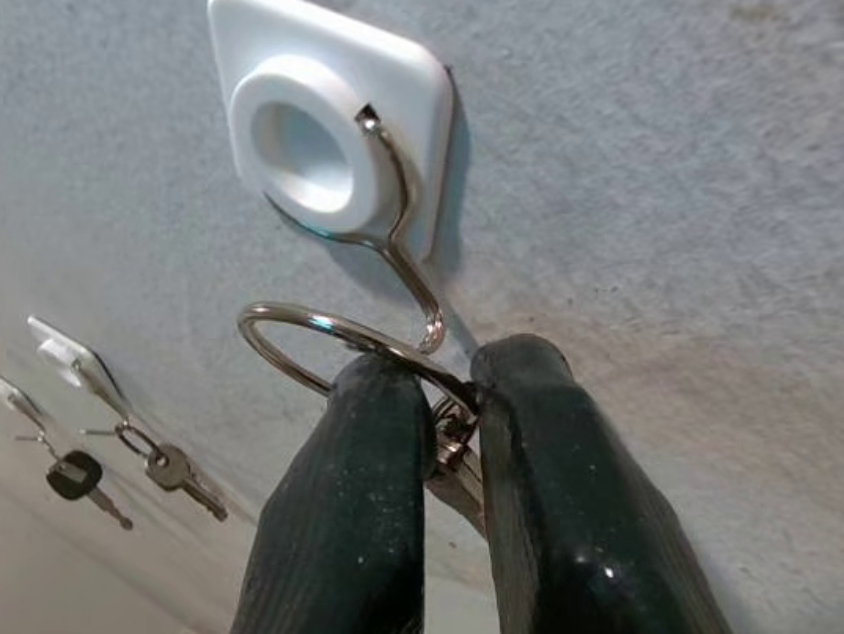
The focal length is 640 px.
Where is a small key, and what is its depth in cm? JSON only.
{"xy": [168, 468], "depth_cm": 32.4}
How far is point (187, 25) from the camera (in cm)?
11.1
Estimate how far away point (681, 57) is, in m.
0.072
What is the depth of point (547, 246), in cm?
10.2
